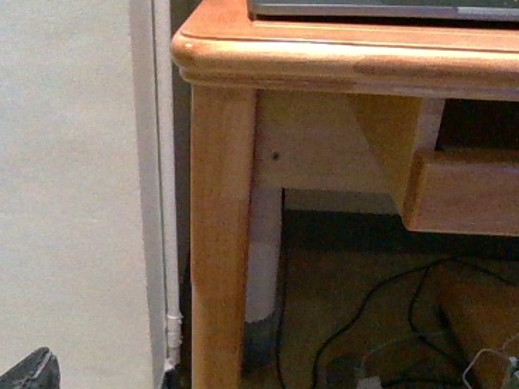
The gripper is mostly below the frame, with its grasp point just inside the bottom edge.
Is the arm lined up on the desk leg located at x=223, y=113, give or take 2 in? Answer in JSON.
Answer: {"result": true}
How far forward must the end effector still travel before its fingertips draw even with the desk leg located at x=223, y=113 in inches? Answer in JSON.
Answer: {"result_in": 10.1}
